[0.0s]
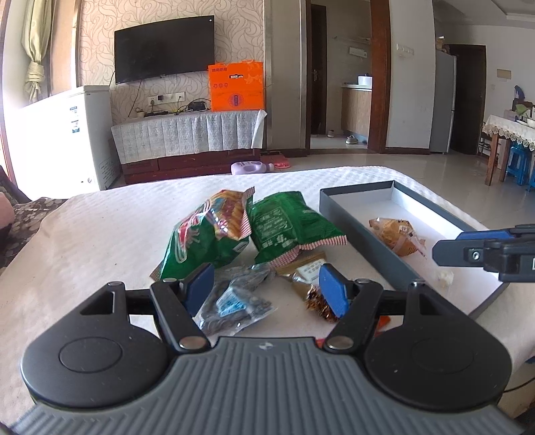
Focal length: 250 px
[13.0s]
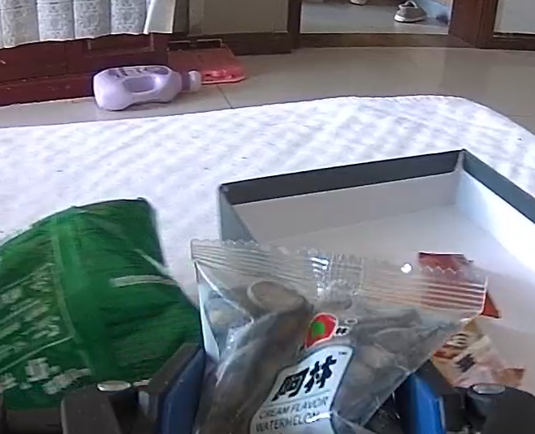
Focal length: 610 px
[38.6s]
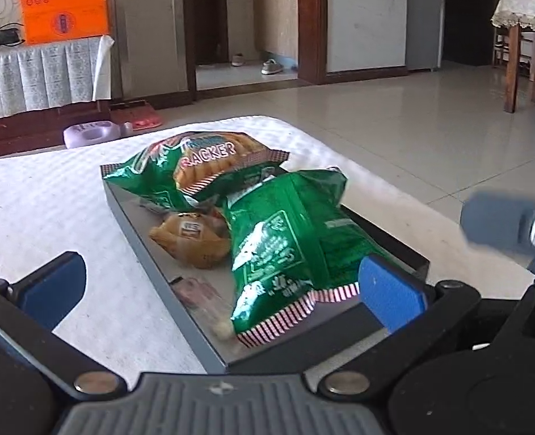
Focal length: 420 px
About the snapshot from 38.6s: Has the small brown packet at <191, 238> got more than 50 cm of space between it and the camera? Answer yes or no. No
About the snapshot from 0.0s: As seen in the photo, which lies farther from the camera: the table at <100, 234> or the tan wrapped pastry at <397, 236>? table
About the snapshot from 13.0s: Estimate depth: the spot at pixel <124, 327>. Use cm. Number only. 22.6
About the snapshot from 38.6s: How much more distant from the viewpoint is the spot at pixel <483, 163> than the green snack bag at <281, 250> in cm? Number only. 142.3
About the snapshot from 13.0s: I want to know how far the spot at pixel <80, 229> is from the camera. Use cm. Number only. 25.8
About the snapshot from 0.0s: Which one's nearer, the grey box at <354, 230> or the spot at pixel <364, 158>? grey box at <354, 230>
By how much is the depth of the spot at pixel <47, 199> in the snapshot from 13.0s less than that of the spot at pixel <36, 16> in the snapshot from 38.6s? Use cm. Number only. 112.3
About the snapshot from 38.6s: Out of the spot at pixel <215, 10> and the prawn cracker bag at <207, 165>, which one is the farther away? spot at pixel <215, 10>
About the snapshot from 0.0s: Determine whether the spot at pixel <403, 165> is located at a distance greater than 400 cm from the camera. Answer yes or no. No
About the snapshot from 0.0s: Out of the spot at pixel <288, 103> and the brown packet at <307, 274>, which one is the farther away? spot at pixel <288, 103>
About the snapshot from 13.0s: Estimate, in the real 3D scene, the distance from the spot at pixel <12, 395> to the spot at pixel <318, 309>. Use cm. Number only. 13.3
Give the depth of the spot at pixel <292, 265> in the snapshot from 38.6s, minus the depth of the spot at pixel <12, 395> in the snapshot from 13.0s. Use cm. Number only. 4.9
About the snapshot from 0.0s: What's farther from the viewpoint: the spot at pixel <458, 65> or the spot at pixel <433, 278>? spot at pixel <458, 65>
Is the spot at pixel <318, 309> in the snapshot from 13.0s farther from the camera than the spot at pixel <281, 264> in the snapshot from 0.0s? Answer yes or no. No
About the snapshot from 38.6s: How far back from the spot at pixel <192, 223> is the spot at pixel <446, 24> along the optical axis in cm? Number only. 362.2
